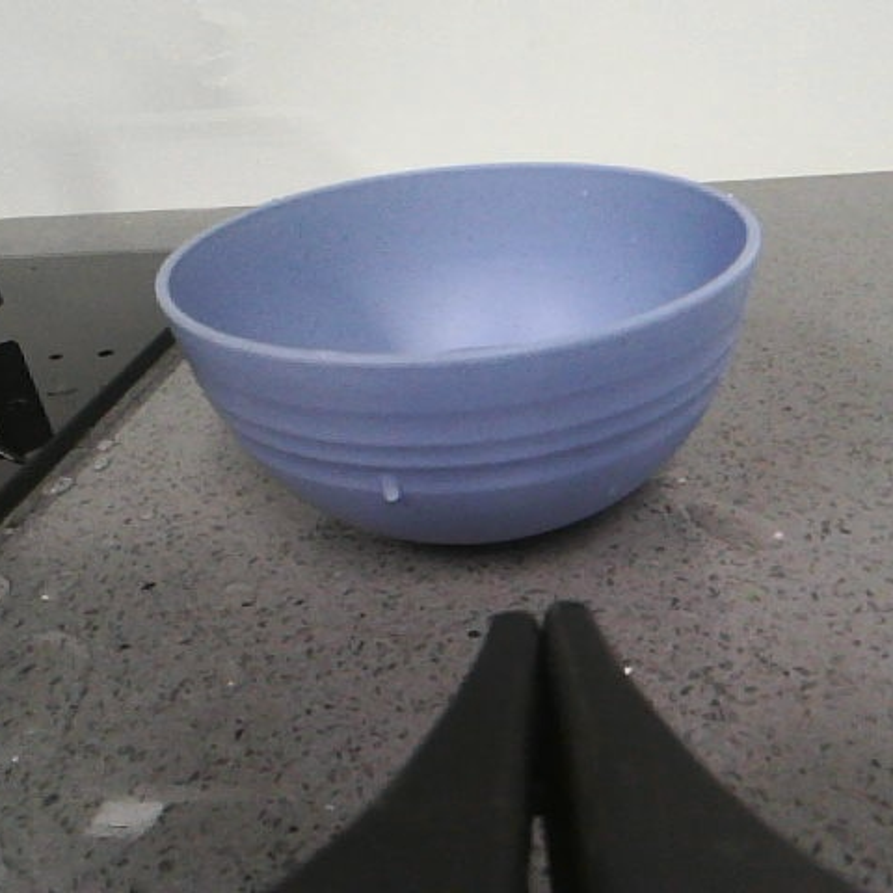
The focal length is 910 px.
Find the offset of the bowl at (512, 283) from the fingertip point, expressed in the gripper frame. [millimetres] Roughly is fine.
Left 9 millimeters, up 9 millimeters and forward 205 millimeters
